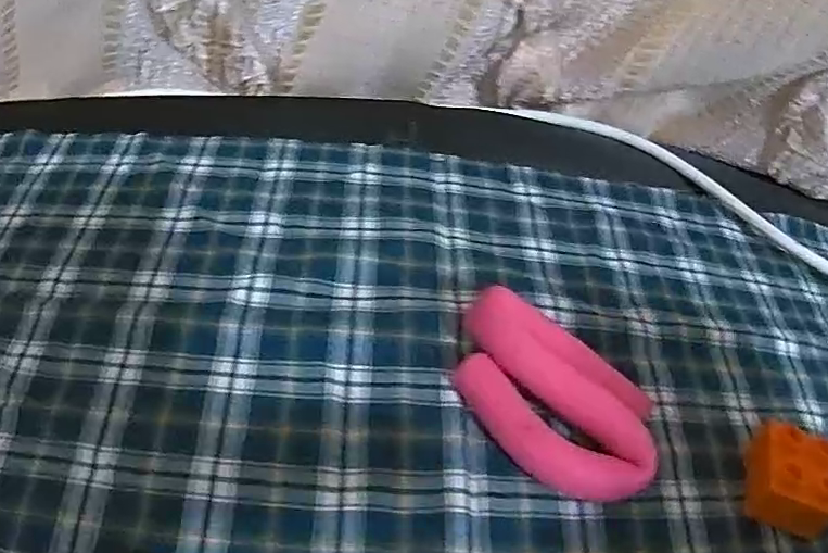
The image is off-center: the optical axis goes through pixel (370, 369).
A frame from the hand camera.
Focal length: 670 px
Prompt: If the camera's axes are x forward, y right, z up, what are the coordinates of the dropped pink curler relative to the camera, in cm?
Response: (20.8, 4.8, 0.9)

